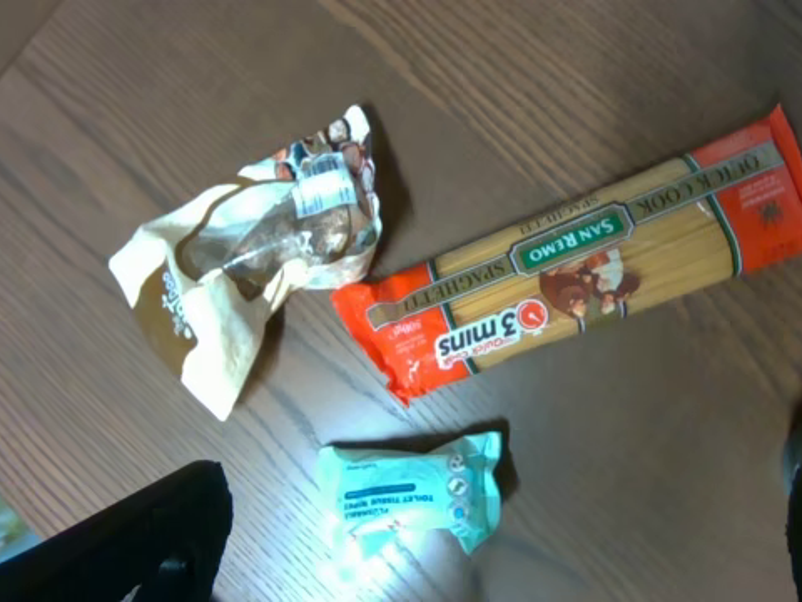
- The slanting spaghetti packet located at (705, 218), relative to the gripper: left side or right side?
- right
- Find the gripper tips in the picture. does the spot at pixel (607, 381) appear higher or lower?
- higher
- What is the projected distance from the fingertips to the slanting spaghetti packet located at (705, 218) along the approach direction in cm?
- 25.7 cm
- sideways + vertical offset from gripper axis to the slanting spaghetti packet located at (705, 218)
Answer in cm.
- right by 15.0 cm, down by 3.0 cm
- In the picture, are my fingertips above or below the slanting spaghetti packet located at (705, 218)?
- below
